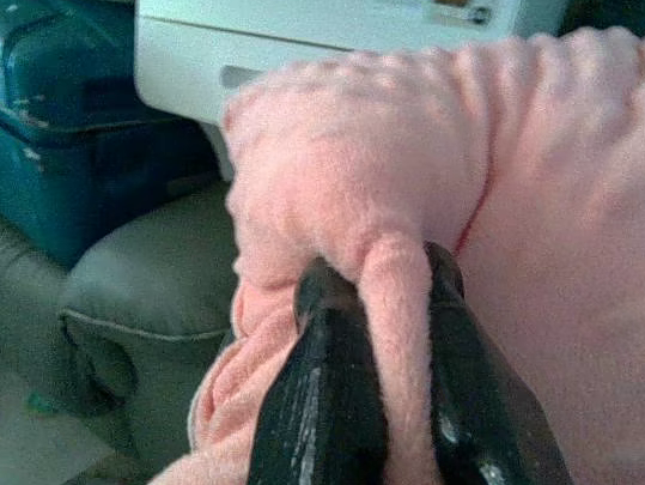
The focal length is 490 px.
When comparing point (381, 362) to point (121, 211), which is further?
point (121, 211)

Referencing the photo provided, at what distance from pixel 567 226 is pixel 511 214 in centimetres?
1.3

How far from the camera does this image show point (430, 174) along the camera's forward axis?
106 mm

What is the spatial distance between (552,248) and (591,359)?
0.03 metres

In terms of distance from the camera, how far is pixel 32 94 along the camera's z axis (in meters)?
0.46

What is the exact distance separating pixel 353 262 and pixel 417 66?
0.291 ft

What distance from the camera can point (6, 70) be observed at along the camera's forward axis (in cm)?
45.4

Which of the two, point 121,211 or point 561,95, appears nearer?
point 561,95

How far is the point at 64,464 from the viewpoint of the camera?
0.88 meters

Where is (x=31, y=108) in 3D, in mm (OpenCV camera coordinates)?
(-267, -123, 460)

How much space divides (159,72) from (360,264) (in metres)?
0.44

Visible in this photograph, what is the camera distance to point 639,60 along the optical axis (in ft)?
0.48

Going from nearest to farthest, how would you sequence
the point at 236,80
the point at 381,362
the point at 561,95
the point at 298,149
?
the point at 381,362
the point at 298,149
the point at 561,95
the point at 236,80

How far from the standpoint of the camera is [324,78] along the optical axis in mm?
137

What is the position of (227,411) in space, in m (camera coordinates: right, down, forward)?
(-0.018, 0.033, 0.096)

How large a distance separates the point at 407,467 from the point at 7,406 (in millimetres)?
1117

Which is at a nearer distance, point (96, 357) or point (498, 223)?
point (498, 223)

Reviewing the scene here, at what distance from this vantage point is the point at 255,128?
0.424ft

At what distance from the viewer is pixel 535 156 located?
0.12 metres

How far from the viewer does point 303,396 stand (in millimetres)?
61

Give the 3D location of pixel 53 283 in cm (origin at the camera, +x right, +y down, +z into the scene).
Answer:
(-27.6, 4.2, 51.2)

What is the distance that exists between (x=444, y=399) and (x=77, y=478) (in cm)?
99.6

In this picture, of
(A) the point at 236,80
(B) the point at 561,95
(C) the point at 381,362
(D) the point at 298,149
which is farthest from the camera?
(A) the point at 236,80
